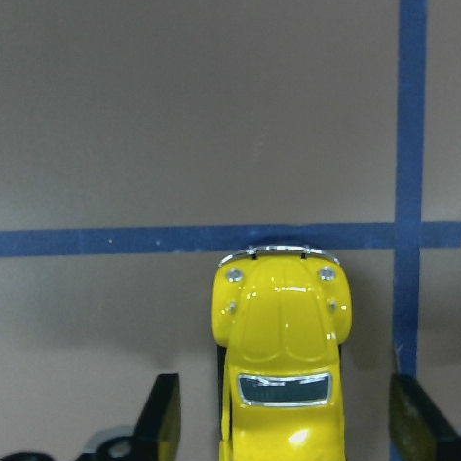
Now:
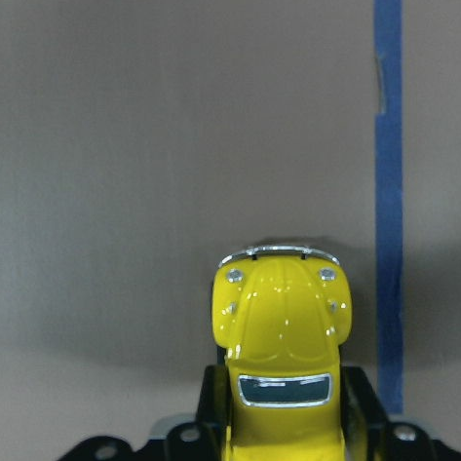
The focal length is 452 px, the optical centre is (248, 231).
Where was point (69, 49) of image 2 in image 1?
[113, 335]
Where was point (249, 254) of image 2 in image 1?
moved
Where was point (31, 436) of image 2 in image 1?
out of view
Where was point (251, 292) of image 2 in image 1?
moved
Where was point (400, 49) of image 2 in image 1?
[417, 338]
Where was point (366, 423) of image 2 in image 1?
on the gripper
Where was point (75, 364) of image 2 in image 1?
out of view
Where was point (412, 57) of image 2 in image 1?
[428, 345]
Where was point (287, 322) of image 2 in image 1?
moved
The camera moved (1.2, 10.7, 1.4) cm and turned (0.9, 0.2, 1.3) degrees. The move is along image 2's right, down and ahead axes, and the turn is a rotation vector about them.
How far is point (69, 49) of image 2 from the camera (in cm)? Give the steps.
Same point in image 1: (113, 335)
Lens distortion: small
Corrected for the turn = (113, 335) rotated by (-0.9, -0.2, -1.3) degrees = (113, 346)
Disparity in y = 346 - 49 = 297 px
Pixels from centre = 346 - 231 = 115 px
Depth = (focal length * move down - pixels from centre * move ahead) / disparity = (452 * 10.7 - 115 * 1.4) / 297 = (4836.4 - 161) / 297 = 4675.4 / 297 = 15.7 cm
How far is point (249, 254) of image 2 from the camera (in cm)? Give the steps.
Same point in image 1: it moved, so can't triangulate
Estimated depth: about 16.3 cm
